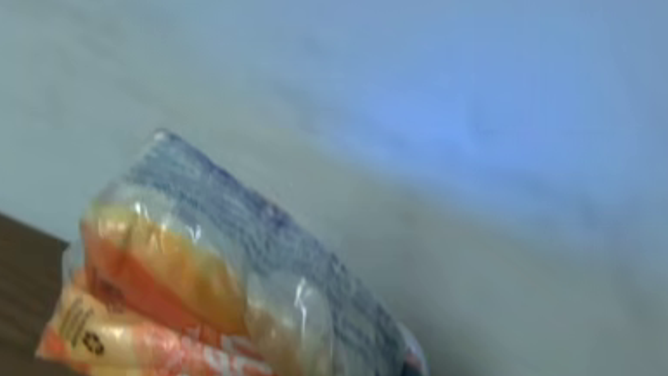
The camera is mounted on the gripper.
1. Which is nearer to the camera, would you say: the surface at (518,174) or the surface at (68,316)?
surface at (68,316)
2. the depth at the surface at (523,12) in cm? No need to be exact. Leave out the unit.
17
3. What distance separates the surface at (450,108) from the camera in cm? No need to be exact. Leave out the unit.
19
4. Estimate how far from the lens the surface at (196,203) is. (in cm) No need to be exact. Leave out the unit.
8
5. Tell me how far into the scene the surface at (54,231) sits, measured from the camera. (in cm) No need to be exact. Leave out the unit.
29
6. What distance is there between the surface at (518,174) and the surface at (141,212) in cm? No need to be exact. Leave out the unit.
15
7. Distance of the surface at (141,212) from the lens in cm? No need to be exact. Leave out the unit.
8
8. The surface at (68,316) and the surface at (196,203): distance in cm? No need to be exact. Leave out the unit.
3
